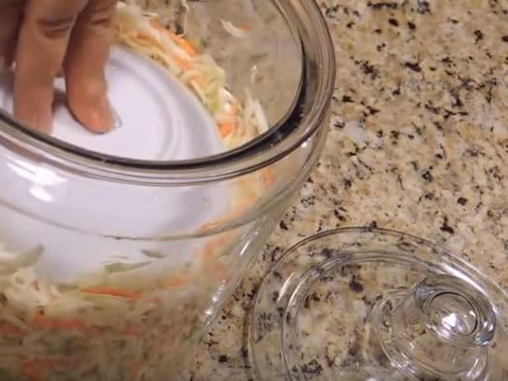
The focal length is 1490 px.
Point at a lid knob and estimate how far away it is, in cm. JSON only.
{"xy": [436, 328], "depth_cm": 70.3}
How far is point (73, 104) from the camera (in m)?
0.633
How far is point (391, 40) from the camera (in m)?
0.881
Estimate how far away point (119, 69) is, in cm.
69.5
